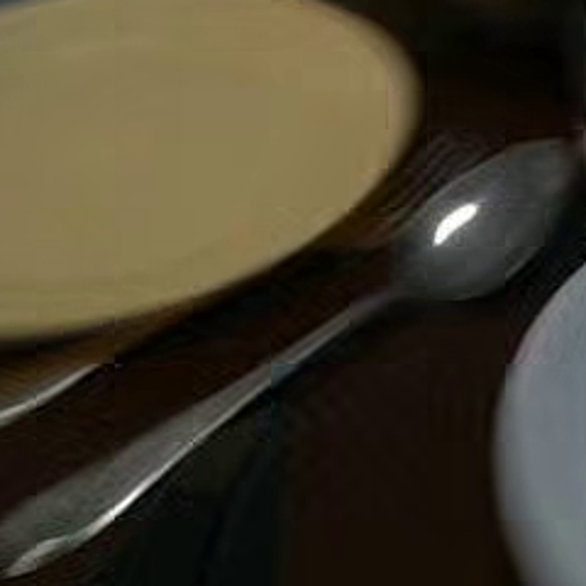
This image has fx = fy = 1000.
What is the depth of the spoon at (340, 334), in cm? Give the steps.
True size ≈ 20.8 cm
Endpoints: (20, 575), (571, 162)
Apparent size = √((571 − 20)² + (575 − 162)²) = 689 px
Depth = focal length × true size ÷ apparent size = 1000 × 20.8 ÷ 689 = 30.2 cm
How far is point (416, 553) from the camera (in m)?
0.241
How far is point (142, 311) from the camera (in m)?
0.287
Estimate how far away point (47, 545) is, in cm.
24.9
